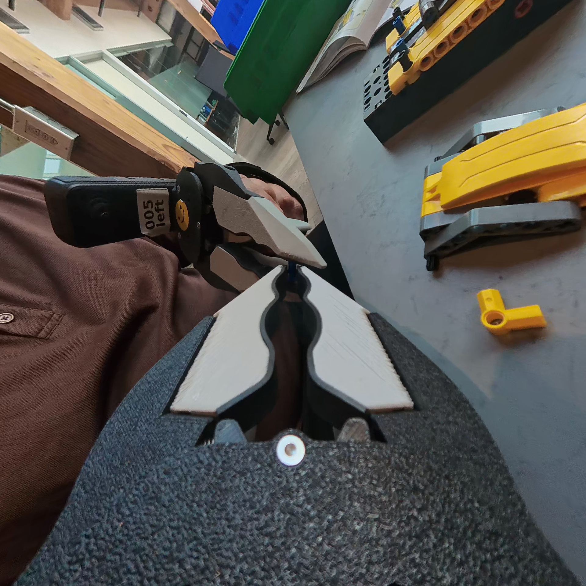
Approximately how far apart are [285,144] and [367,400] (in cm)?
313.2

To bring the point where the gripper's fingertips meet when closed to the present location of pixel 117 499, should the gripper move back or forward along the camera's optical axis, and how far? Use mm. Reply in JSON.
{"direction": "back", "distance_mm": 108}

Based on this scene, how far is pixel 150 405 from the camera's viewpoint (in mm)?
64

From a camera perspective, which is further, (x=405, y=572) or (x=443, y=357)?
(x=443, y=357)

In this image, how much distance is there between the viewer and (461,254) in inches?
4.40

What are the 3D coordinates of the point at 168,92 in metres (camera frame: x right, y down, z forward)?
(-2.281, -3.689, 4.520)

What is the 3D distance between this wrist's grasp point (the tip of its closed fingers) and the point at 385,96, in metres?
0.14

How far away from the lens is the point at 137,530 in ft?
0.14

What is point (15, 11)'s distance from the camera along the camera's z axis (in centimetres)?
287.1

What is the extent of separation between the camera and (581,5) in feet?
0.37

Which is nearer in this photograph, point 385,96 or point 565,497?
point 565,497

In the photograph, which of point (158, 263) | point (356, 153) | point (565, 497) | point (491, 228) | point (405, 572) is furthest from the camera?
point (158, 263)

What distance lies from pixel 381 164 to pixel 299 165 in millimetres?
2212

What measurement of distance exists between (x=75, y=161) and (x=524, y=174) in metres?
1.04

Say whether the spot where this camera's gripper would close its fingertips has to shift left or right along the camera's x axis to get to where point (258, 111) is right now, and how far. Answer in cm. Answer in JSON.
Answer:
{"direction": "left", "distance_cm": 6.7}

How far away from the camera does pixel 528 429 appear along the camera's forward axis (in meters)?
0.08

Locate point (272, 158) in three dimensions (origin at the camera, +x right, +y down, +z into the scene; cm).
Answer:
(-24.3, -155.9, 285.8)

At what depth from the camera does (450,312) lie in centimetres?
10.6

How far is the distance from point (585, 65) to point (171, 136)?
4.99 m

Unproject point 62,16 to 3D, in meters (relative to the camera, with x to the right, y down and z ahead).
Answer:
(-3.146, -3.780, 3.359)

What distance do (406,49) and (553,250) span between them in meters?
0.15

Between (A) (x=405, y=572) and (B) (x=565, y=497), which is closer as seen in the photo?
(A) (x=405, y=572)

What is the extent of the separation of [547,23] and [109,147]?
3.081 feet

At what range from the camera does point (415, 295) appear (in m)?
0.12

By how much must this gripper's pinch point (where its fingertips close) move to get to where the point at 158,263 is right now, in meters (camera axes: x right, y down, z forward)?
(-0.171, -0.024, 0.161)

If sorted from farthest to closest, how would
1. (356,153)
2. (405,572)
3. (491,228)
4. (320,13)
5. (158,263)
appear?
(320,13) → (158,263) → (356,153) → (491,228) → (405,572)

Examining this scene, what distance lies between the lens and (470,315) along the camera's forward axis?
10.0 cm
